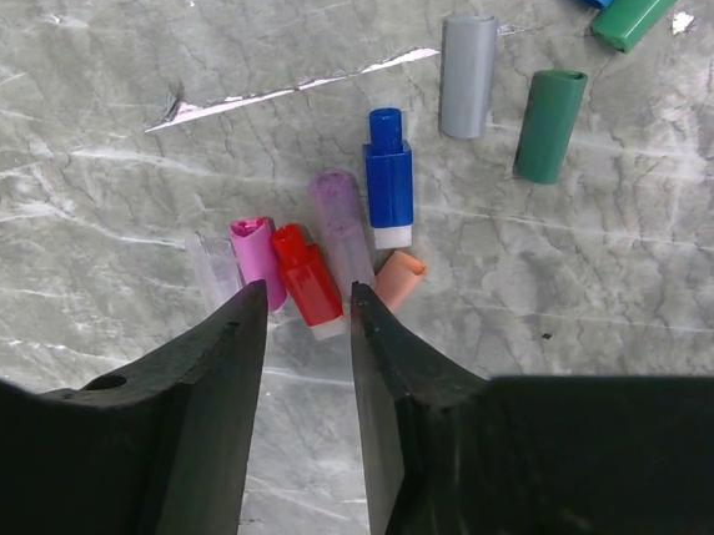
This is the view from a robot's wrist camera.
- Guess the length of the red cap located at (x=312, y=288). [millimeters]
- 34 millimeters
